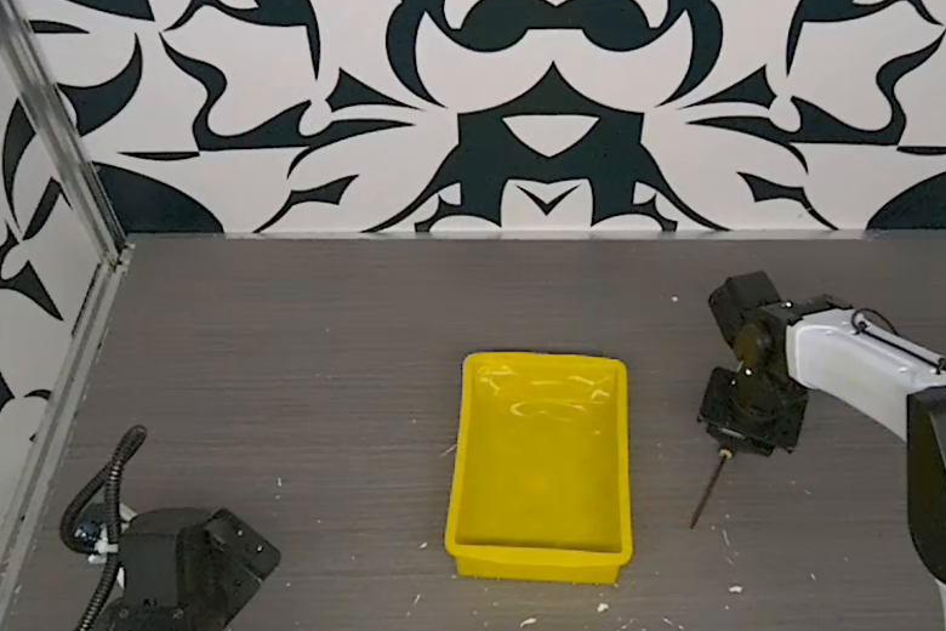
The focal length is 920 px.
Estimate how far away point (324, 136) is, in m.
1.164
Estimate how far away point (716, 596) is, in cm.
92.2
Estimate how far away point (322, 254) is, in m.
1.241
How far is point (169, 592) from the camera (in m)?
0.624
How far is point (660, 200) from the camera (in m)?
1.242
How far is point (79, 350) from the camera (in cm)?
119.1
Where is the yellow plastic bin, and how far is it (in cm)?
(537, 492), 99.2 cm
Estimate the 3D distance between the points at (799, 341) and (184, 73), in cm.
77.5
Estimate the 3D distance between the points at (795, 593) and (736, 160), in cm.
55.2
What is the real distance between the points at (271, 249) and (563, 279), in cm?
40.4
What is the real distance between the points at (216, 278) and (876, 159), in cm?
89.3
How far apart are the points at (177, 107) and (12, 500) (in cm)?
50.0
